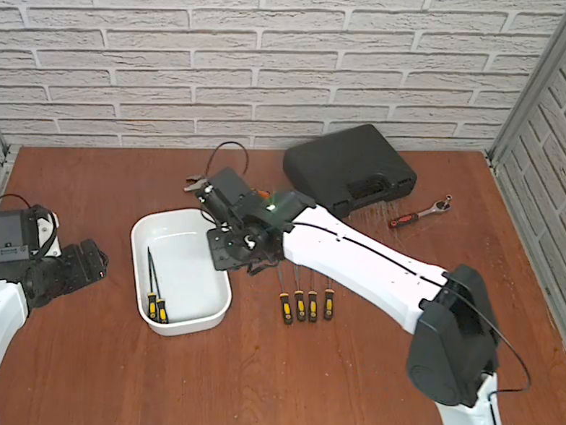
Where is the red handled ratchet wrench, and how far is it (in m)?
(442, 205), 1.115 m
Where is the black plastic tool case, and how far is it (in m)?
(366, 168), 1.148 m
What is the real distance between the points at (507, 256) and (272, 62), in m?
0.62
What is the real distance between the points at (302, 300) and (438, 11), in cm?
61.0
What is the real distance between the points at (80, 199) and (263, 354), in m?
0.52
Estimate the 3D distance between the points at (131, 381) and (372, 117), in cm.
77.5
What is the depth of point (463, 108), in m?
1.18
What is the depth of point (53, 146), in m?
1.26
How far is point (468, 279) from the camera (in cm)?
54.3
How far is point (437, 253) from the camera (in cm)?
106.5
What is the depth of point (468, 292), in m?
0.53
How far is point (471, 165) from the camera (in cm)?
121.7
